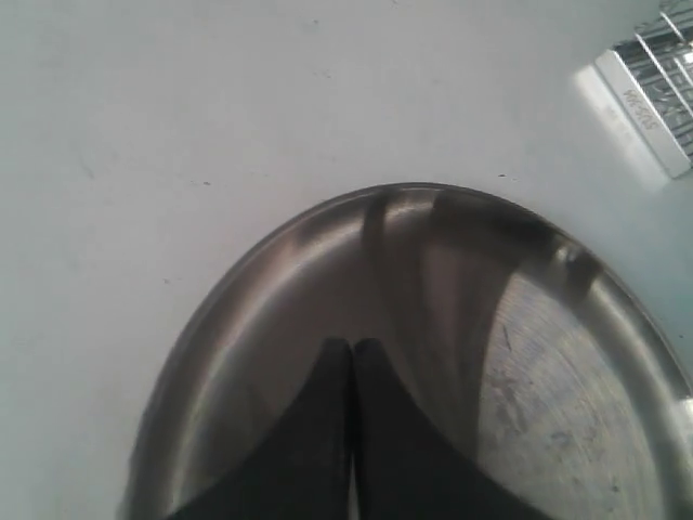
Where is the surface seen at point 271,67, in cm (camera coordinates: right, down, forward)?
(-3.6, -8.2, 26.1)

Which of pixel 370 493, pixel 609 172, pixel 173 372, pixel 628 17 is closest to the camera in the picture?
pixel 370 493

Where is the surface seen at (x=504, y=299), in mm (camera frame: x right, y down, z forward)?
(75, 30, 252)

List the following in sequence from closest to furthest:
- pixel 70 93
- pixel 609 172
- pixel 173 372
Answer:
pixel 173 372 < pixel 70 93 < pixel 609 172

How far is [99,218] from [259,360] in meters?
0.08

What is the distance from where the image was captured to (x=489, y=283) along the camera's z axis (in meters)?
0.25

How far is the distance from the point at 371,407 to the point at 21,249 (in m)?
0.16

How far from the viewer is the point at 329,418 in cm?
8.3

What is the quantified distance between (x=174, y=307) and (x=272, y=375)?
44 mm

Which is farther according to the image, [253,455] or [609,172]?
[609,172]

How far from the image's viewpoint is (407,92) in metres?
0.29

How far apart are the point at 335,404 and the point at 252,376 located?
11.4cm

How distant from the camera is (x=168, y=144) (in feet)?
0.74

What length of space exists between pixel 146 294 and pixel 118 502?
0.07 metres

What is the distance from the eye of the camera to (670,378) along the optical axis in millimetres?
262

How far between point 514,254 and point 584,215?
70 mm

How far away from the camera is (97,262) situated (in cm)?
19.5

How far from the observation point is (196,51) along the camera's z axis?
25.2 cm

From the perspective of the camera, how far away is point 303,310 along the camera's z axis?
211mm

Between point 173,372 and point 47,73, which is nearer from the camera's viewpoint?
point 173,372

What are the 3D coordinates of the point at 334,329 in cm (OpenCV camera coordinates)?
(-0.4, 3.8, 21.3)

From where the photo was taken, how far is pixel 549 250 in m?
0.26

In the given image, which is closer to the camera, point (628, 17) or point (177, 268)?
point (177, 268)
